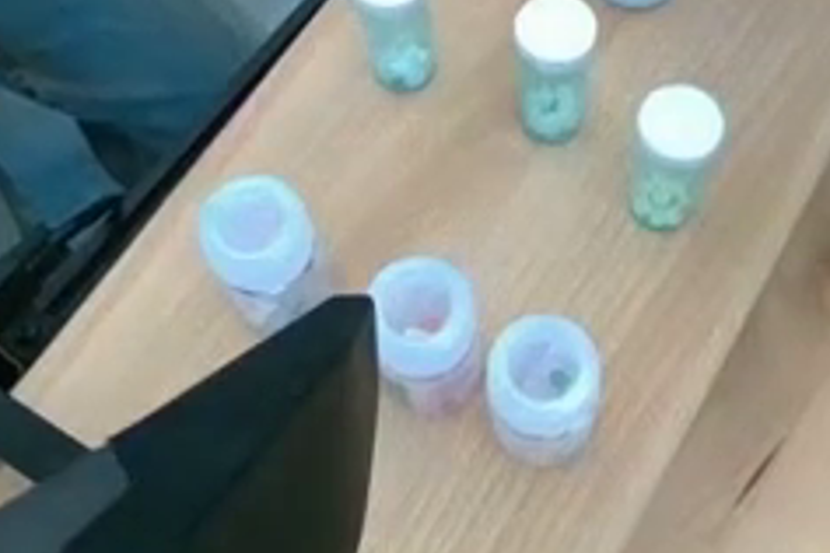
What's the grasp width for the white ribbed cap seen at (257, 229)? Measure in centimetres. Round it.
Roughly 3 centimeters.
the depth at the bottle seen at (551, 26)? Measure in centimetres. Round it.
37 centimeters from the camera.
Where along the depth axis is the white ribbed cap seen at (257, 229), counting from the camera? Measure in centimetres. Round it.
Depth: 35 centimeters.
